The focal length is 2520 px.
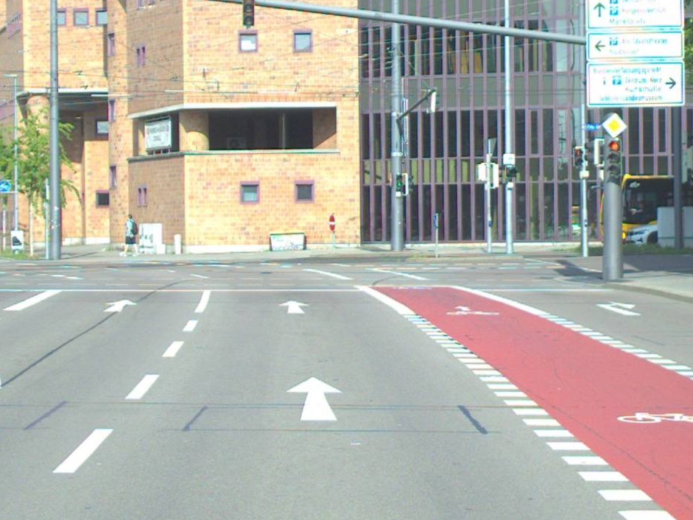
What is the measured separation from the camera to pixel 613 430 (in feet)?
59.5

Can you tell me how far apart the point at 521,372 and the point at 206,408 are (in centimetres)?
567

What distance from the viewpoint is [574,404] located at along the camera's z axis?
20.4 m

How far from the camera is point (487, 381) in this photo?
75.9 feet

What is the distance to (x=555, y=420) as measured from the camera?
62.1 ft

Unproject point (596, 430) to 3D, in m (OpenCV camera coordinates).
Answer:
(1.79, 1.22, 18.10)

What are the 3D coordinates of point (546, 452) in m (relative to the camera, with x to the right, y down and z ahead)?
(1.30, 1.24, 16.38)

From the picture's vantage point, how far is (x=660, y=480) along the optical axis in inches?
578

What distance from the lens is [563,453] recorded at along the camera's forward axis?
16393 millimetres

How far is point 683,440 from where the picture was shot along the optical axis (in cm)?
1733

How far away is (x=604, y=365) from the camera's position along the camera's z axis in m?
26.0

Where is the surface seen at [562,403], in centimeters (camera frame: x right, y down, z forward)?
(174, 115, 2032)

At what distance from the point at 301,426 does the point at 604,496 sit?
16.0 ft

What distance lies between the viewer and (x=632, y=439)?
17367mm
